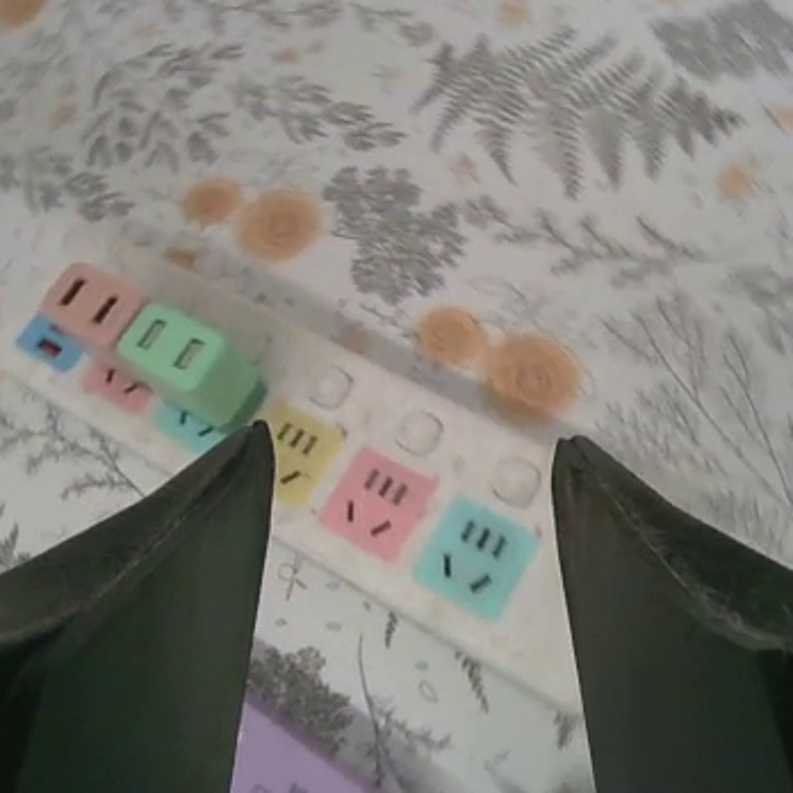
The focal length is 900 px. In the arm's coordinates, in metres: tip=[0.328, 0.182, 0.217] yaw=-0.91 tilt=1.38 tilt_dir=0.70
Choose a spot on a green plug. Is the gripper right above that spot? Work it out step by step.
Green plug: at (194, 354)
Going straight down, the gripper lands at: (507, 646)
Gap right in the image ≈ -0.104 m
Gap up in the image ≈ 0.095 m
Image right, in the arm's axes = (cos(yaw), sin(yaw)) = (cos(-0.91), sin(-0.91)) = (0.614, -0.790)
Image up, in the arm's axes = (-sin(yaw), cos(yaw)) = (0.790, 0.614)
Move = gap right × image right + gap up × image up = -0.104 × (0.614, -0.790) + 0.095 × (0.790, 0.614) = (0.011, 0.140) m
New position = tip + move = (0.328, 0.182) + (0.011, 0.140) = (0.339, 0.322) m
Length of the move = √(0.011² + 0.140²) = 0.140 m
Lined up (within 0.02 m)? 0.140 ≥ 0.02, so no
